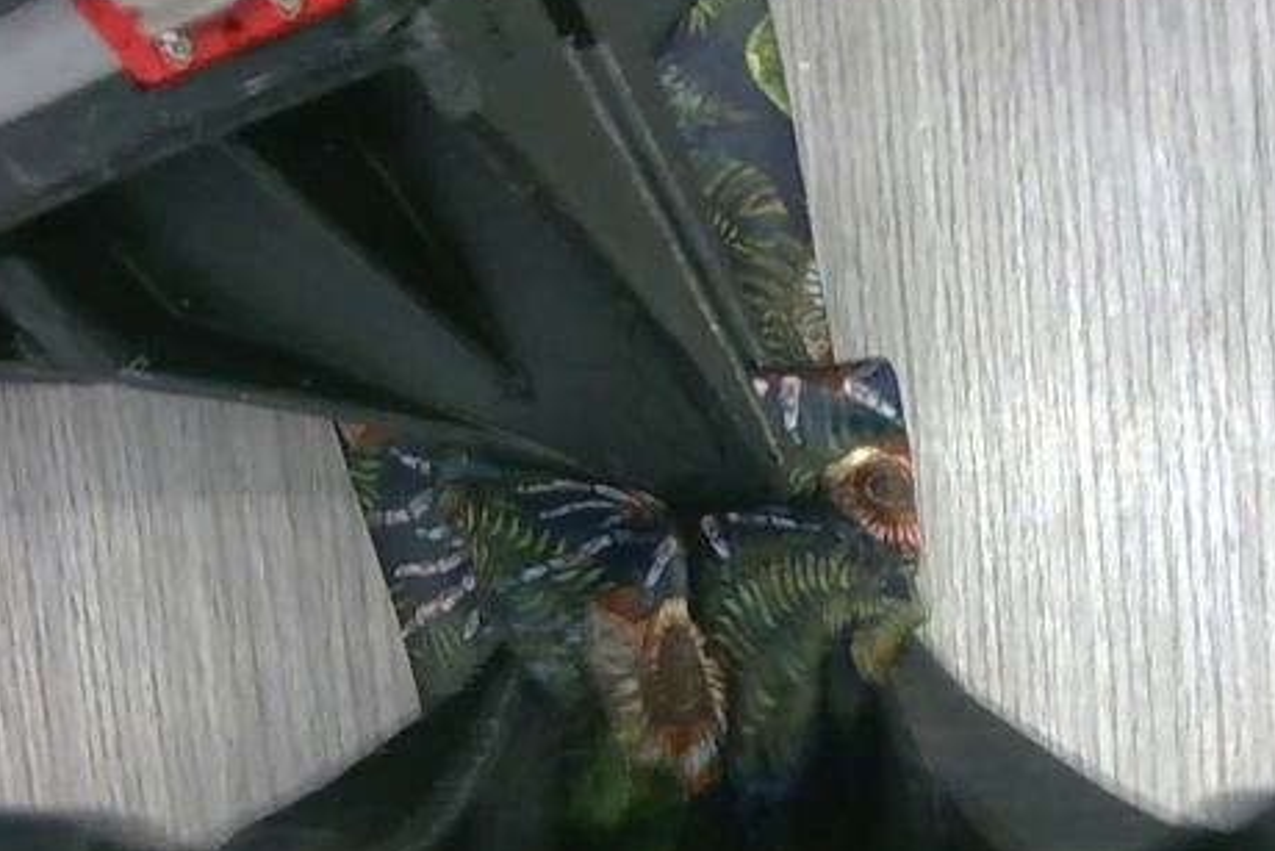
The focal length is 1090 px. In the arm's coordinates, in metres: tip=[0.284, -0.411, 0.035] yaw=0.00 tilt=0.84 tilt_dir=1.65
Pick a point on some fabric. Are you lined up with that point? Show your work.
Fabric: pixel (683, 636)
Going straight down, the gripper lands at: (721, 629)
Offset right in the image ~ -0.002 m
Offset up in the image ~ 0.003 m
Image right, in the arm's axes = (cos(yaw), sin(yaw)) = (cos(0.00), sin(0.00)) = (1.000, 0.000)
Image up, in the arm's axes = (-sin(yaw), cos(yaw)) = (0.000, 1.000)
Move = offset right * image right + offset up * image up = -0.002 * (1.000, 0.000) + 0.003 * (0.000, 1.000) = (-0.002, 0.003) m
Target = tip + move = (0.284, -0.411) + (-0.002, 0.003) = (0.282, -0.408) m
Distance to move = sqrt((-0.002)**2 + 0.003**2) = 0.004 m
Lined up (within 0.02 m)? 0.004 < 0.02, so yes
